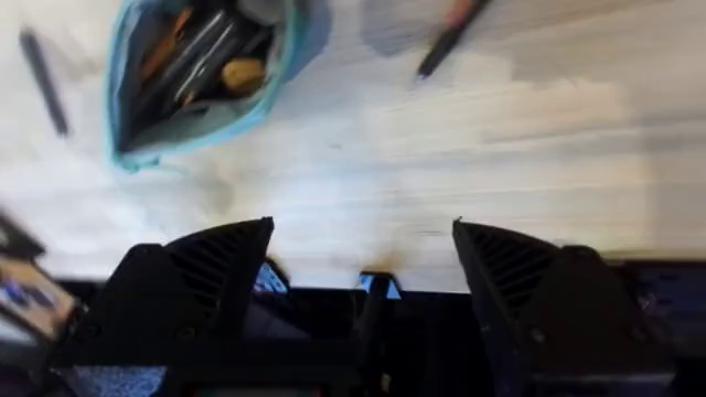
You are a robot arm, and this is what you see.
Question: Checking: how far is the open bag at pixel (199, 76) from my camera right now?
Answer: 32.9 centimeters.

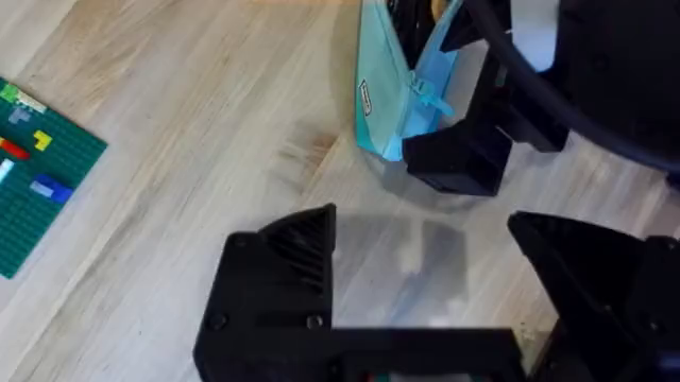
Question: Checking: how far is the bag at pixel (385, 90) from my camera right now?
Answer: 34.7 centimeters.

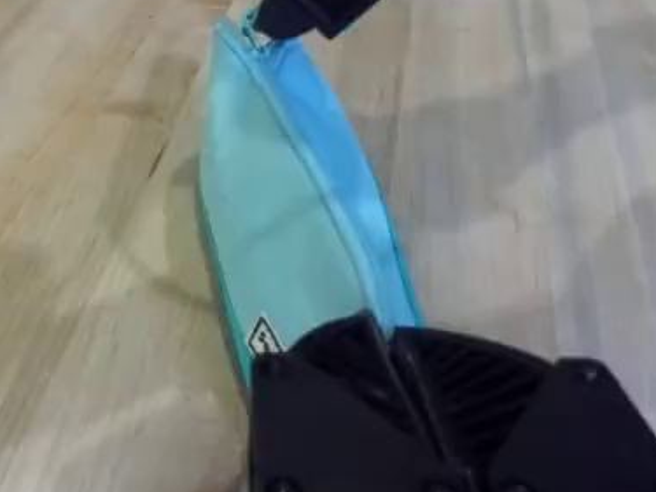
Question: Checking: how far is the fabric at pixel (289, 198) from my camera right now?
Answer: 23.4 centimeters.

